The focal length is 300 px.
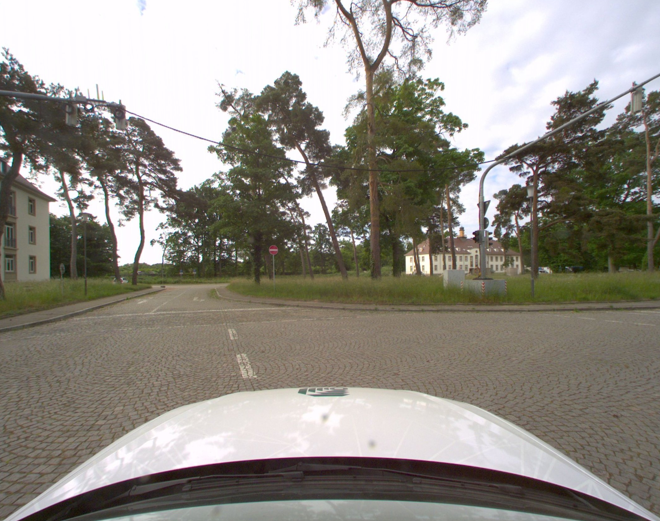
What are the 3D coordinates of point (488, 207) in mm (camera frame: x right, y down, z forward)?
(7738, -2523, 15301)

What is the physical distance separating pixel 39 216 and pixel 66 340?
44127 mm

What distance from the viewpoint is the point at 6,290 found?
14262 millimetres

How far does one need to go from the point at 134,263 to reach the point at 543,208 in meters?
42.5

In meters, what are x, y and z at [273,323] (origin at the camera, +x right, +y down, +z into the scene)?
(-1.79, 1.97, 9.47)

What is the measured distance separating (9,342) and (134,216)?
39.5 metres

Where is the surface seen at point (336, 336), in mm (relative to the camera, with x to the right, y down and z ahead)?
(155, 1856, 7495)

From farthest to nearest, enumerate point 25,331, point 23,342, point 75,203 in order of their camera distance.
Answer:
point 75,203 → point 25,331 → point 23,342

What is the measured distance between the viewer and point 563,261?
3219 inches

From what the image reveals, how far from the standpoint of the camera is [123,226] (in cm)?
3711

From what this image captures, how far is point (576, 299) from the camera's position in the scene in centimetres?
1429

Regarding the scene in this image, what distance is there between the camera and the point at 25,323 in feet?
32.4

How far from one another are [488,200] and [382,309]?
7576 millimetres

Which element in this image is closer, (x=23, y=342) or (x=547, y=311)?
(x=23, y=342)

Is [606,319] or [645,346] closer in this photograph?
[645,346]

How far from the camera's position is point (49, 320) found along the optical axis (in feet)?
35.7

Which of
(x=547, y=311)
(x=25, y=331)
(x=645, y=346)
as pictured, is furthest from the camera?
(x=547, y=311)

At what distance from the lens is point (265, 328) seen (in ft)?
28.2

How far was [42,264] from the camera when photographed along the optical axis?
3800cm

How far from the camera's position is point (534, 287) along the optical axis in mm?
14444

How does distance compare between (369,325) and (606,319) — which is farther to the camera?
(606,319)

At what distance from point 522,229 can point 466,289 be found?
70892mm

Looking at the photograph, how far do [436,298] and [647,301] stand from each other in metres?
9.56
